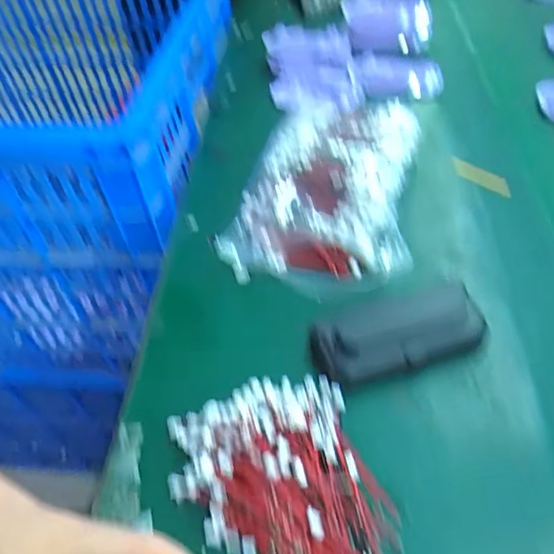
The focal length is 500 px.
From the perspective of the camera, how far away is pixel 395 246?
35.0cm

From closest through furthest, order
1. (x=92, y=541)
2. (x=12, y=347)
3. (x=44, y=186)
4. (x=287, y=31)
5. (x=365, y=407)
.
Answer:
(x=92, y=541)
(x=365, y=407)
(x=44, y=186)
(x=287, y=31)
(x=12, y=347)

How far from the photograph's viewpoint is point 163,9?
730 millimetres

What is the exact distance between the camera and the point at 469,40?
56.8cm

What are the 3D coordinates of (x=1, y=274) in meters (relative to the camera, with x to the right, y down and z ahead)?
(-0.304, -0.003, 0.553)

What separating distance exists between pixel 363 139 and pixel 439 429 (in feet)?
0.749

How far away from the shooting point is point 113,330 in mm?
631

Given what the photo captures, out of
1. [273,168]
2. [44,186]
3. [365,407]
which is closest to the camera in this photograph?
[365,407]

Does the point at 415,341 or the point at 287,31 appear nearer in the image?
the point at 415,341

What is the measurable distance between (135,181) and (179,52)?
20.2cm

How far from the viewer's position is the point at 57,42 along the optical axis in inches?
30.57

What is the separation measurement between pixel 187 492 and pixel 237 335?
140mm

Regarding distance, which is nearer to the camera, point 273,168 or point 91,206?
point 273,168

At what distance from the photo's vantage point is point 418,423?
293 millimetres

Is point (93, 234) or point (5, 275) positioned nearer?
point (93, 234)

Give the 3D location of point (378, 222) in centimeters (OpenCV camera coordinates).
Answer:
(7.6, -4.1, 37.3)

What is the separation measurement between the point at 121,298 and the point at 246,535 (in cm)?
37.4

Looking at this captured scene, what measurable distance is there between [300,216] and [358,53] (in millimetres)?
274

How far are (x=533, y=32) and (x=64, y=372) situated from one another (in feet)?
2.399

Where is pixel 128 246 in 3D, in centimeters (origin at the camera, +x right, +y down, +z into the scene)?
(-14.9, -3.1, 50.3)

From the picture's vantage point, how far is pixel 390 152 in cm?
39.5

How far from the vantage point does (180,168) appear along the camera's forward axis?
542 mm

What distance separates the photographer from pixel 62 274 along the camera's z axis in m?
0.548
